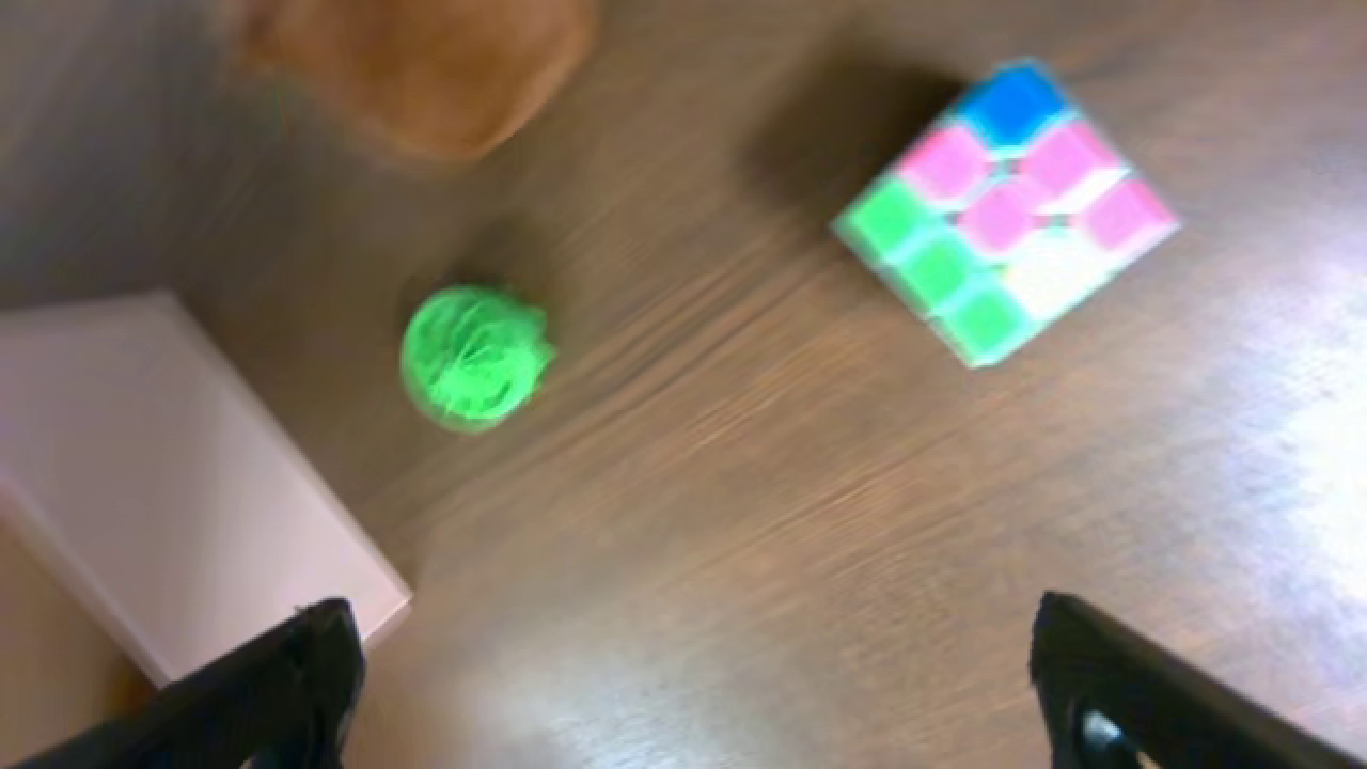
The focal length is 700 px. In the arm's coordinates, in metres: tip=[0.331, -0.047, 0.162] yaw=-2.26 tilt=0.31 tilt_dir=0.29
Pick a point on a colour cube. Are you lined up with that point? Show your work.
Colour cube: pixel (1004, 221)
Spot straight below the gripper: (799, 361)
Error right in the picture: about 0.055 m
Error up in the picture: about 0.053 m
Picture right, in the arm's axes = (cos(yaw), sin(yaw)) = (cos(-2.26), sin(-2.26)) = (-0.636, -0.772)
Picture up, in the arm's axes = (-sin(yaw), cos(yaw)) = (0.772, -0.636)
Move = error right * picture right + error up * picture up = 0.055 * (-0.636, -0.772) + 0.053 * (0.772, -0.636) = (0.006, -0.076) m
Goal = tip + move = (0.331, -0.047) + (0.006, -0.076) = (0.337, -0.123) m
Distance to move = sqrt(0.006^2 + (-0.076)^2) = 0.076 m
Lined up (within 0.02 m)? 0.076 >= 0.02, so no
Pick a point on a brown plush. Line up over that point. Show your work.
Brown plush: pixel (438, 71)
Spot straight below the gripper: (799, 361)
Error right in the picture: about -0.105 m
Error up in the picture: about 0.095 m
Picture right, in the arm's axes = (cos(yaw), sin(yaw)) = (cos(-2.26), sin(-2.26)) = (-0.636, -0.772)
Picture up, in the arm's axes = (-sin(yaw), cos(yaw)) = (0.772, -0.636)
Move = error right * picture right + error up * picture up = -0.105 * (-0.636, -0.772) + 0.095 * (0.772, -0.636) = (0.140, 0.021) m
Goal = tip + move = (0.331, -0.047) + (0.140, 0.021) = (0.471, -0.026) m
Distance to move = sqrt(0.140^2 + 0.021^2) = 0.142 m
Lined up to begin with (within 0.02 m)? 0.142 >= 0.02, so no
